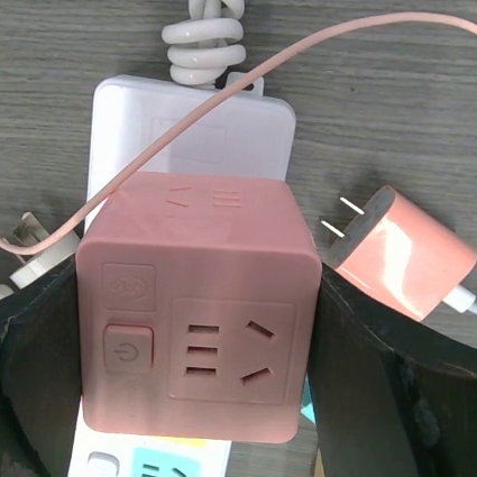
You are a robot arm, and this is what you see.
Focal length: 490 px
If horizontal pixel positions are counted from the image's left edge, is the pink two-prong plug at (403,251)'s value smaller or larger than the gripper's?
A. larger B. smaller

A. larger

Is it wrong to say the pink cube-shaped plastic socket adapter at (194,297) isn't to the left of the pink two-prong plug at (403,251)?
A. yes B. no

A. yes

